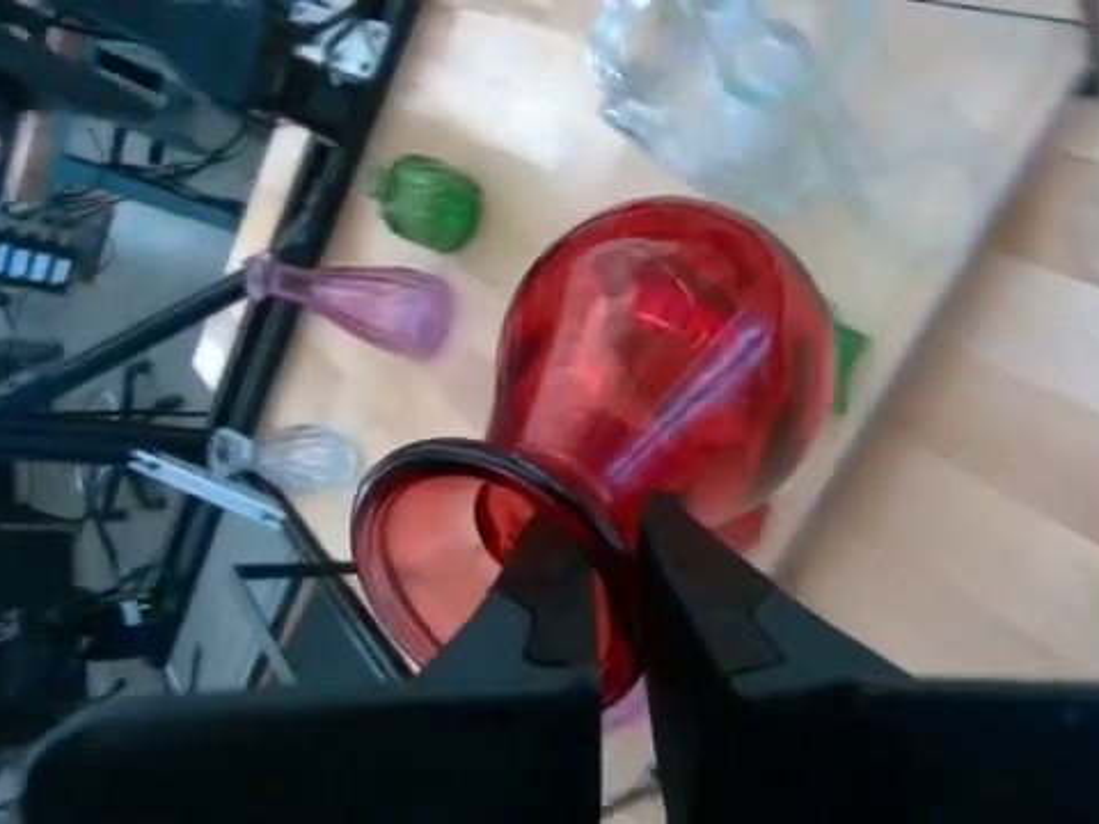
Q1. If you cropped inward from the left edge of this photo, which would be cut off first, the red vase seen at x=665, y=385 or the green vase seen at x=427, y=193?
A1. the green vase

Q2. If a point cloud filter discards everything beyond a cutoff distance, which of the red vase seen at x=665, y=385 or the green vase seen at x=427, y=193 could survive while the other is cut?
A2. the red vase

Q3. If a divider were set up midway between the green vase seen at x=427, y=193 and the red vase seen at x=665, y=385, which compartment would the green vase seen at x=427, y=193 end up in, from the camera's view: left or right?
A3. left

Q4. A rope from the camera is just long enough to reach the green vase seen at x=427, y=193. Would it reach the red vase seen at x=665, y=385 too?
A4. yes

